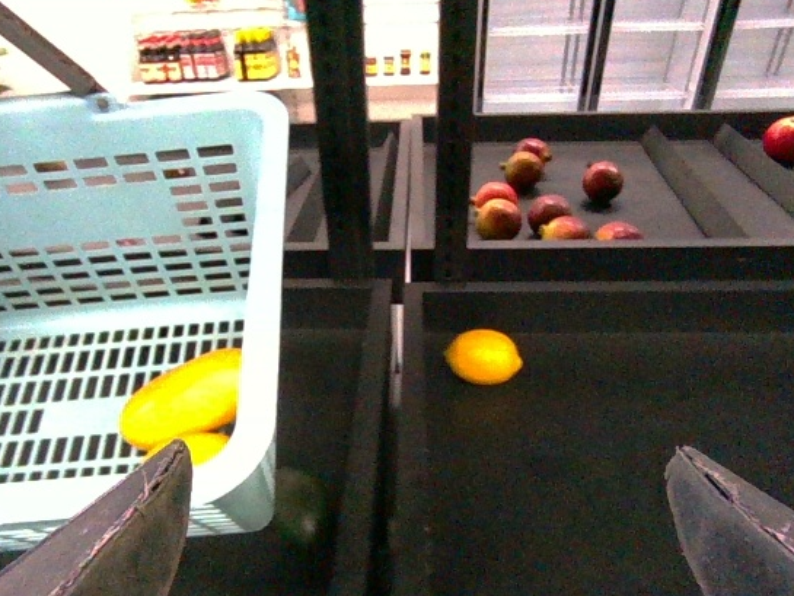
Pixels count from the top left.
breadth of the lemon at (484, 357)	9.6 cm
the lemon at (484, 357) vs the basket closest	the basket
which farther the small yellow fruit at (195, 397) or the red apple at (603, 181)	the red apple
